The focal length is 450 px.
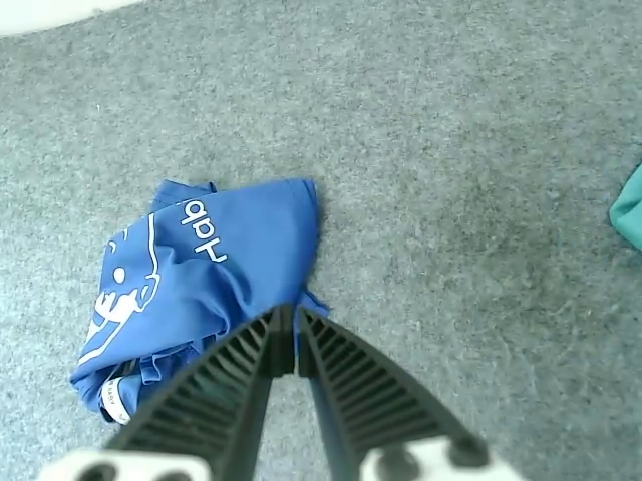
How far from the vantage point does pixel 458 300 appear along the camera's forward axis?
310 millimetres

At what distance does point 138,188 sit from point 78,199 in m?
0.060

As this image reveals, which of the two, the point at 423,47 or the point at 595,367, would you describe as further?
the point at 423,47

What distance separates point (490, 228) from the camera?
0.318 metres

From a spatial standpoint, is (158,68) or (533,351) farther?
(158,68)

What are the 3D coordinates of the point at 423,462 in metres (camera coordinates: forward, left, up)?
(0.072, -0.017, -0.035)

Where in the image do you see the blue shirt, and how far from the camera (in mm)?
(202, 272), 310 mm

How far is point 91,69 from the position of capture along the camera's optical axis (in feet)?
1.459

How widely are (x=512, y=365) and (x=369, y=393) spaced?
0.769ft

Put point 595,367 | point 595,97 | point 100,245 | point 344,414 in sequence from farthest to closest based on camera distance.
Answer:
point 100,245 > point 595,97 > point 595,367 > point 344,414

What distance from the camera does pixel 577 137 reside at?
1.057ft

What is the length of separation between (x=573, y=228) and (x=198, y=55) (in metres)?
0.345

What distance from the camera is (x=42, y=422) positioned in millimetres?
357

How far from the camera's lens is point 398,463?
2.86 inches

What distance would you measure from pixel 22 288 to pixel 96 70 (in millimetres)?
217

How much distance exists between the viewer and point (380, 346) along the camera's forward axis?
314 millimetres

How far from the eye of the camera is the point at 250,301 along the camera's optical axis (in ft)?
1.013

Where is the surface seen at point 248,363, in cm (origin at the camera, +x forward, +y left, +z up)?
(10.6, 1.6, -2.9)
